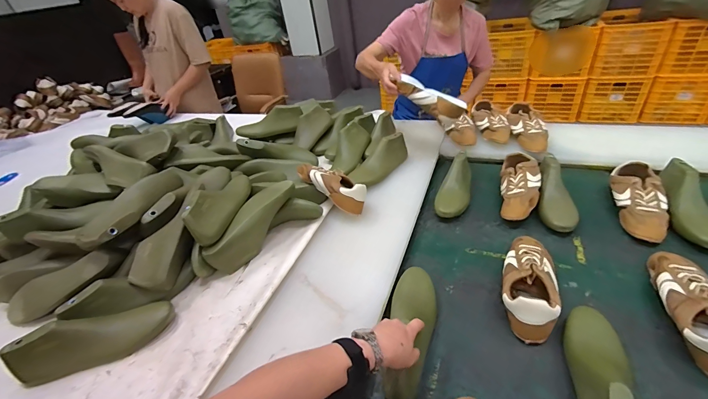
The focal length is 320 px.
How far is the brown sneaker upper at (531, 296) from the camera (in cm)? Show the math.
Endpoints: (520, 236), (540, 343)
Physical size ≈ 22.7 cm
Size in the image = √((540 − 520)² + (343 − 236)²) = 109 px
Depth = focal length × physical size / size in the image = 320 × 22.7 / 109 = 66.6 cm
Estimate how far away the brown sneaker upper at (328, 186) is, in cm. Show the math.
Endpoints: (297, 167), (364, 203)
Physical size ≈ 21.6 cm
Size in the image = √((364 − 297)² + (203 − 167)²) = 76 px
Depth = focal length × physical size / size in the image = 320 × 21.6 / 76 = 90.9 cm
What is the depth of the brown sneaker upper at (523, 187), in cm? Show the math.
Endpoints: (519, 152), (519, 221)
Physical size ≈ 19.3 cm
Size in the image = 221 − 152 = 69 px
Depth = focal length × physical size / size in the image = 320 × 19.3 / 69 = 89.5 cm
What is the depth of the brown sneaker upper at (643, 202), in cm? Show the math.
Endpoints: (630, 161), (655, 243)
Physical size ≈ 21.6 cm
Size in the image = √((655 − 630)² + (243 − 161)²) = 86 px
Depth = focal length × physical size / size in the image = 320 × 21.6 / 86 = 80.4 cm
